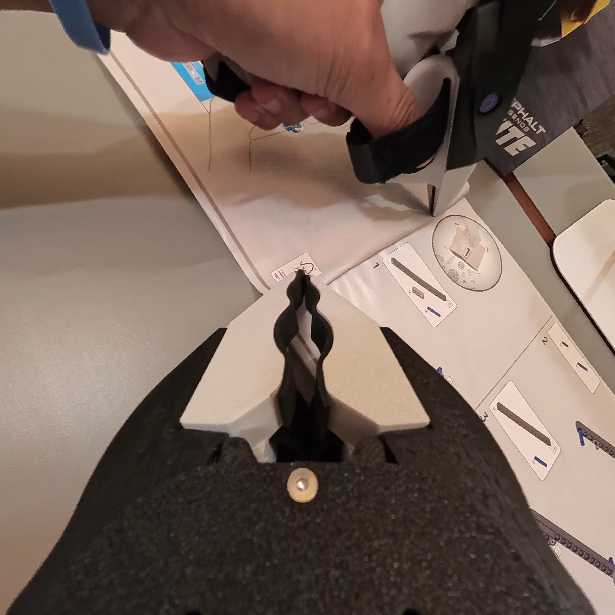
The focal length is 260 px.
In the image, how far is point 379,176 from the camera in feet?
0.429

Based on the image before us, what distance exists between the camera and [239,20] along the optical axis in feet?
0.269

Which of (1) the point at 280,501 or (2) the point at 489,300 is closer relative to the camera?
(1) the point at 280,501

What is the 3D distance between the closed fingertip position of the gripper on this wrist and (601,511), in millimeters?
248

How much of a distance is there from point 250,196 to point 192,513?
0.158m

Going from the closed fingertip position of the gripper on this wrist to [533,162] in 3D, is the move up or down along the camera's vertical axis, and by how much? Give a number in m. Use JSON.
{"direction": "up", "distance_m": 0.135}

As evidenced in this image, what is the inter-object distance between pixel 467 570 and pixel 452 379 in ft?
0.468

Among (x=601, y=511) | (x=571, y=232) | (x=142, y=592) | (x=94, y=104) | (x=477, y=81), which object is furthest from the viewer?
(x=571, y=232)

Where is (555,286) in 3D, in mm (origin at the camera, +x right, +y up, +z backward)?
(215, 18, -223)

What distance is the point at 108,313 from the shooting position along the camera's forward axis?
0.408 feet

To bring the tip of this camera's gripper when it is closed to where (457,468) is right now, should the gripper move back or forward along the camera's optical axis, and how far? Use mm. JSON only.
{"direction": "back", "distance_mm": 97}

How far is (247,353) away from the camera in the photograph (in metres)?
0.085

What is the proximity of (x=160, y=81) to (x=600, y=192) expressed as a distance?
440mm

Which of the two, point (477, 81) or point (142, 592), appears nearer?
point (142, 592)

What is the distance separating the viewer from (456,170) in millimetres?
136

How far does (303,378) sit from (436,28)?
0.523ft

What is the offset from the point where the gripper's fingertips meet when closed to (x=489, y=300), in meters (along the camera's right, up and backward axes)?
(0.136, -0.010, -0.040)

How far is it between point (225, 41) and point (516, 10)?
0.090m

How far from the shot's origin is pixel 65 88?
0.147 m

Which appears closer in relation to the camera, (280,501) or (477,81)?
(280,501)

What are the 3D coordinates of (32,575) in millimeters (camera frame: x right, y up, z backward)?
(-102, -99, -95)

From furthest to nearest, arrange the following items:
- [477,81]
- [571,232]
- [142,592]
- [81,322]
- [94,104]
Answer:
[571,232]
[94,104]
[81,322]
[477,81]
[142,592]

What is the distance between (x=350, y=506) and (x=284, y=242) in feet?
0.457

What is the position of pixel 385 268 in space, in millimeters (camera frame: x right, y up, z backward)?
(52, 26, -173)

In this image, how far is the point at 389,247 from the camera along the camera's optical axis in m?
0.179

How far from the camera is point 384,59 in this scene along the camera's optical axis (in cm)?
9.6

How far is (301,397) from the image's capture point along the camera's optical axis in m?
0.139
